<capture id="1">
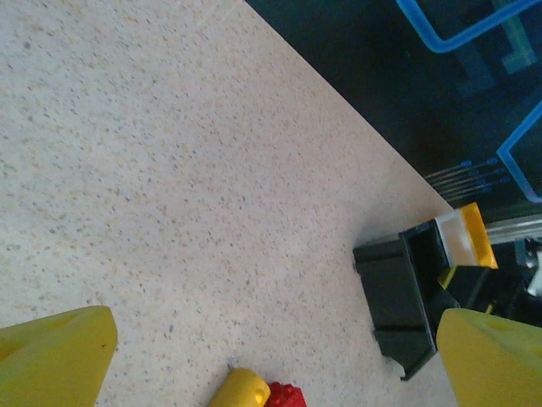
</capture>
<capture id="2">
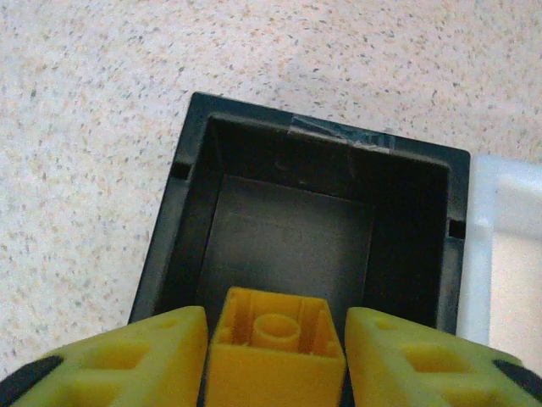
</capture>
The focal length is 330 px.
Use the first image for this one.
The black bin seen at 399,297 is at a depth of 40 centimetres.
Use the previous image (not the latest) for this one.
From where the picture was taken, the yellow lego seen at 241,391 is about 26 centimetres away.
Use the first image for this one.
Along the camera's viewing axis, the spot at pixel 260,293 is 32 centimetres out.
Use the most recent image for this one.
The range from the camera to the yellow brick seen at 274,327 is 10 centimetres.
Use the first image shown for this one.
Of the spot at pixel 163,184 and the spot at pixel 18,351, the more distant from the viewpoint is the spot at pixel 163,184.
